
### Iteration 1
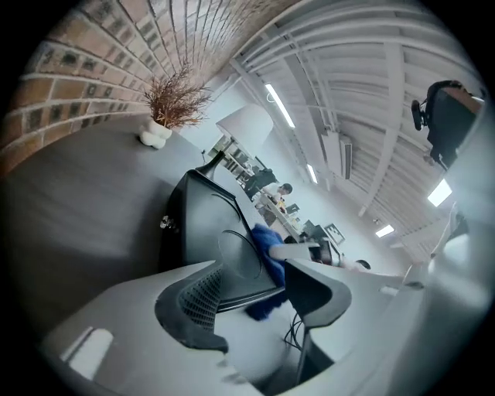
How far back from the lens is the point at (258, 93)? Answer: approximately 2.36 metres
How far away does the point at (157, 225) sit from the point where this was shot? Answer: approximately 0.17 metres
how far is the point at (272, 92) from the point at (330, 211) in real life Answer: approximately 4.14 metres

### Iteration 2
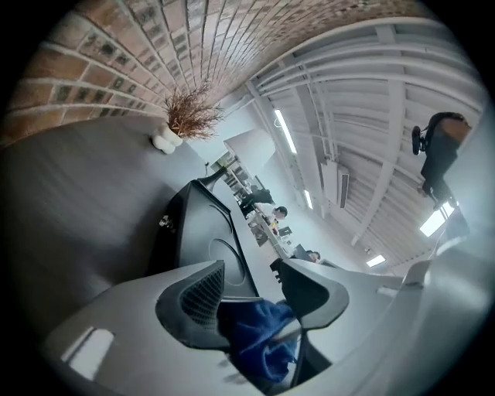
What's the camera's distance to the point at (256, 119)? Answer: approximately 3.26 metres

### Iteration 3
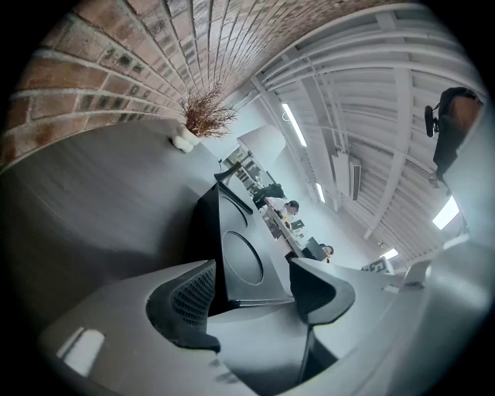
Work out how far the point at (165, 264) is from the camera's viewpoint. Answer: approximately 0.12 metres

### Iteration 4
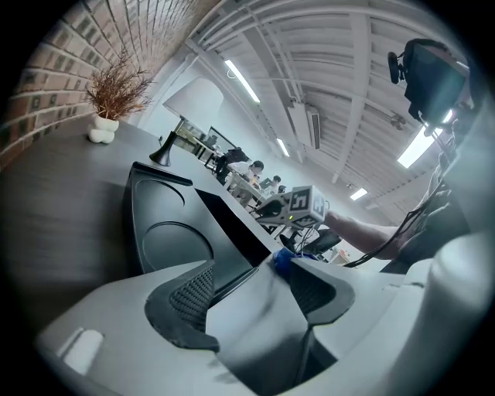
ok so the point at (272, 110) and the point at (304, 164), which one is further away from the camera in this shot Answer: the point at (304, 164)
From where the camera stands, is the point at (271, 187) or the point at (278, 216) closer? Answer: the point at (278, 216)
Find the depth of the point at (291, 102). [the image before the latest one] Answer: approximately 2.38 metres
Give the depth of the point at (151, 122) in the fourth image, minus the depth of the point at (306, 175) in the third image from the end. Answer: -1.62 metres
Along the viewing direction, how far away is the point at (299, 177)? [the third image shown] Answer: approximately 4.40 metres
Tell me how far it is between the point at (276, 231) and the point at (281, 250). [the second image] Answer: approximately 0.41 metres
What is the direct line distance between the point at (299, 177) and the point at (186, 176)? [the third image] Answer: approximately 4.69 metres
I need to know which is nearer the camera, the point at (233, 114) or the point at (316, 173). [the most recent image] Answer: the point at (233, 114)
